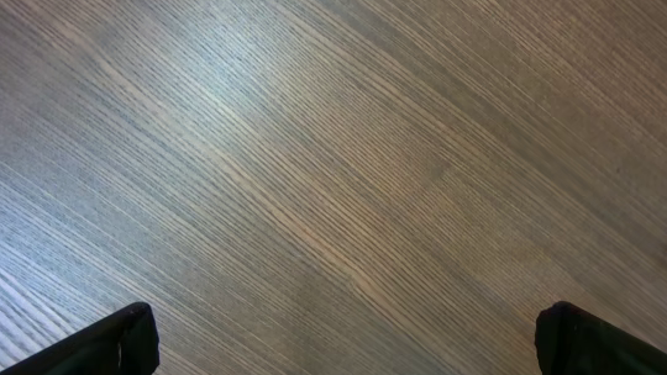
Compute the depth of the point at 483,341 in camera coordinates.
~0.259 metres
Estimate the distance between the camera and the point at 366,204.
~0.253 metres
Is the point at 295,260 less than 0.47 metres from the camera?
yes
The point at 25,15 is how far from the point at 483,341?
~0.344 metres
